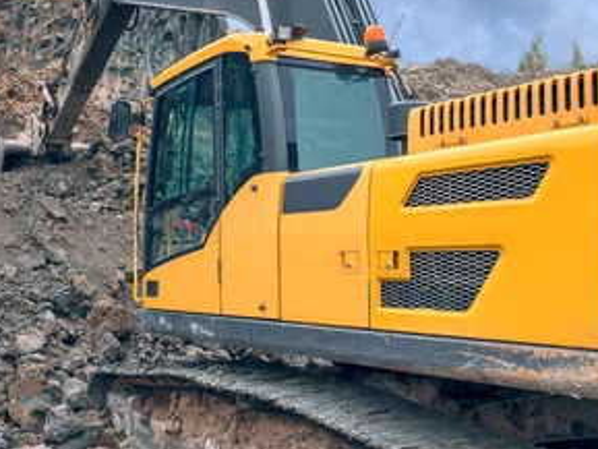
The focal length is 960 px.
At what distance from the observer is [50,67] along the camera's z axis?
41.7ft

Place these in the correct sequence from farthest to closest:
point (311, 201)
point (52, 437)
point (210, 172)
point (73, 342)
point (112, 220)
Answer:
1. point (112, 220)
2. point (73, 342)
3. point (52, 437)
4. point (210, 172)
5. point (311, 201)

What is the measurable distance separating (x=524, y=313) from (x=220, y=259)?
203 centimetres

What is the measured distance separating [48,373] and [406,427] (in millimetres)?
3758

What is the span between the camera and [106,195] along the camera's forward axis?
34.7ft

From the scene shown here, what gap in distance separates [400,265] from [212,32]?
10.9m

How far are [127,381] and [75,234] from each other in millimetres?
3886

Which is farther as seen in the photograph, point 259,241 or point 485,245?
point 259,241

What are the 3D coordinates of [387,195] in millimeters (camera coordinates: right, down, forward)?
(350, -116, 3784)

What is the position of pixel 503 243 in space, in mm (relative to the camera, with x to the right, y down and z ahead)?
(697, 62, 3288)

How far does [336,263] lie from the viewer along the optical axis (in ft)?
13.3

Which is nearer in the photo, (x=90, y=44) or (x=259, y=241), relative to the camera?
(x=259, y=241)

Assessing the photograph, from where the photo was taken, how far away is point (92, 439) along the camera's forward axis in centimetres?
613

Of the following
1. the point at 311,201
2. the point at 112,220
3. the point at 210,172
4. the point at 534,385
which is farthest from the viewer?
the point at 112,220

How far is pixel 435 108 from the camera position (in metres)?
4.00

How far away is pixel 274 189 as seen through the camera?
4.44 meters

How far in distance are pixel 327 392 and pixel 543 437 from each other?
1.01 m

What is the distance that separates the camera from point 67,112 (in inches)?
365

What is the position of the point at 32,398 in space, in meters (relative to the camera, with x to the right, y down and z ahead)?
(-1.84, 1.19, 6.64)

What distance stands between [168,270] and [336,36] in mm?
1720

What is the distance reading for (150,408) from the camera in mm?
5902

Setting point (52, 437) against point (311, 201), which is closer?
point (311, 201)

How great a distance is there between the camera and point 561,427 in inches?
159
